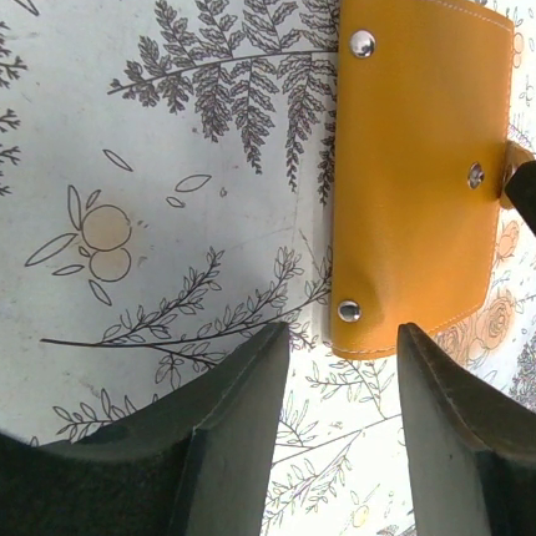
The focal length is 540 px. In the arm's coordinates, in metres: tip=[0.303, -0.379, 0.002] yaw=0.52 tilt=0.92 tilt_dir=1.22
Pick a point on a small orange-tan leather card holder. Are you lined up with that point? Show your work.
Small orange-tan leather card holder: at (424, 49)
Spot straight below the gripper: (306, 318)
Error right in the picture ≈ 0.032 m
Error up in the picture ≈ 0.075 m
Picture right, in the arm's axes = (cos(yaw), sin(yaw)) = (cos(0.52), sin(0.52)) = (0.868, 0.497)
Picture up, in the arm's axes = (-sin(yaw), cos(yaw)) = (-0.497, 0.868)
Move = error right × picture right + error up × picture up = 0.032 × (0.868, 0.497) + 0.075 × (-0.497, 0.868) = (-0.009, 0.081) m
Goal = tip + move = (0.303, -0.379) + (-0.009, 0.081) = (0.294, -0.298) m
Length of the move = √((-0.009)² + 0.081²) = 0.081 m
Lined up (within 0.02 m)? 0.081 ≥ 0.02, so no
